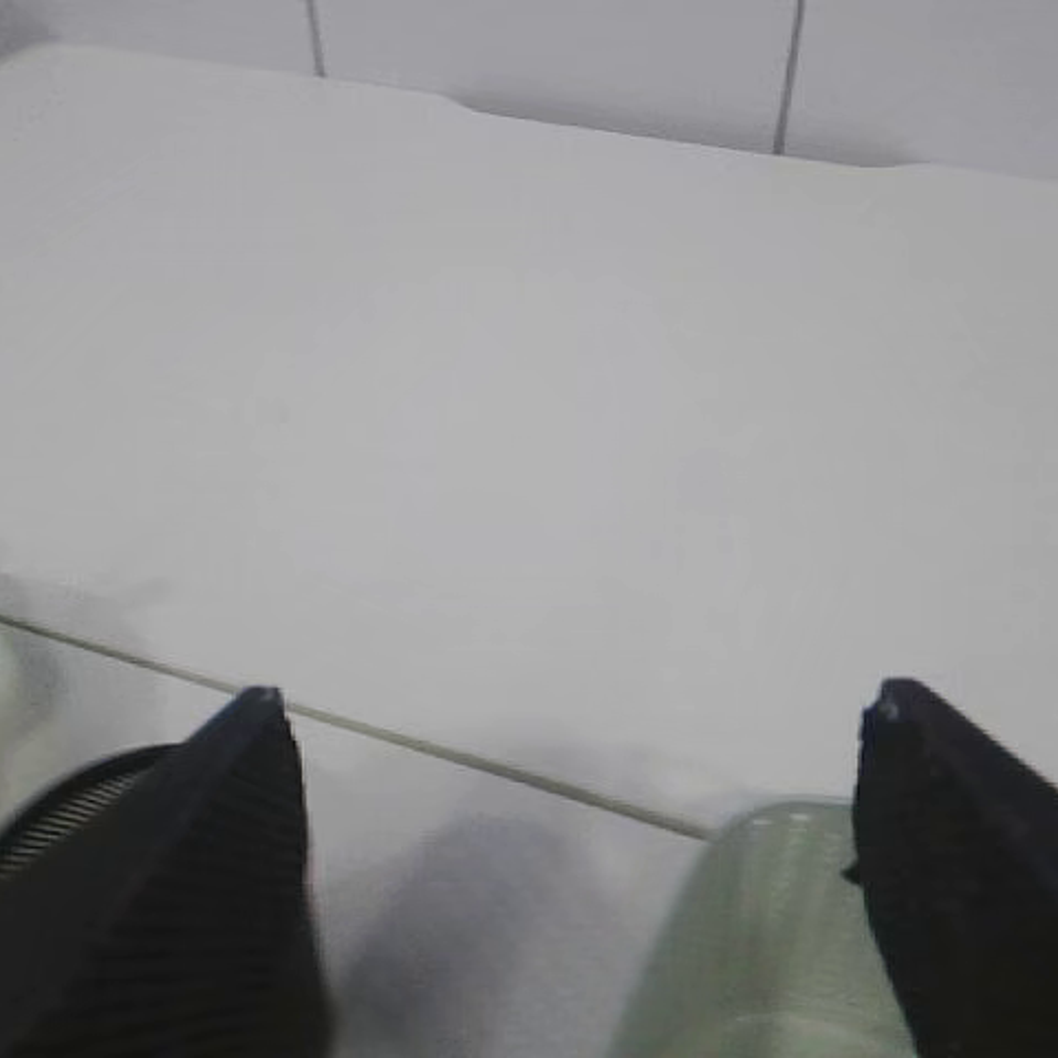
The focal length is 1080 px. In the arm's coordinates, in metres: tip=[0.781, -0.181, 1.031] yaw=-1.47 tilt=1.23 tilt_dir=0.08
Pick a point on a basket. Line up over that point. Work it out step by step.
Basket: at (754, 935)
Spot straight below the gripper: below the image
Gap right in the image ≈ 0.072 m
Gap up in the image ≈ 0.076 m
Image right, in the arm's axes = (cos(yaw), sin(yaw)) = (cos(-1.47), sin(-1.47)) = (0.101, -0.995)
Image up, in the arm's axes = (-sin(yaw), cos(yaw)) = (0.995, 0.101)
Move = gap right × image right + gap up × image up = 0.072 × (0.101, -0.995) + 0.076 × (0.995, 0.101) = (0.083, -0.064) m
Goal = tip + move = (0.781, -0.181) + (0.083, -0.064) = (0.864, -0.245) m
Distance to move = √(0.083² + (-0.064)²) = 0.105 m
Lined up to begin with (within 0.02 m)? 0.105 ≥ 0.02, so no
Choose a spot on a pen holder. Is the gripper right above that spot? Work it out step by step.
Pen holder: at (69, 803)
Spot straight below the gripper: below the image
Gap right in the image ≈ -0.123 m
Gap up in the image ≈ 0.086 m
Image right, in the arm's axes = (cos(yaw), sin(yaw)) = (cos(-1.47), sin(-1.47)) = (0.101, -0.995)
Image up, in the arm's axes = (-sin(yaw), cos(yaw)) = (0.995, 0.101)
Move = gap right × image right + gap up × image up = -0.123 × (0.101, -0.995) + 0.086 × (0.995, 0.101) = (0.073, 0.131) m
Goal = tip + move = (0.781, -0.181) + (0.073, 0.131) = (0.854, -0.050) m
Distance to move = √(0.073² + 0.131²) = 0.150 m
Lined up (within 0.02 m)? 0.150 ≥ 0.02, so no
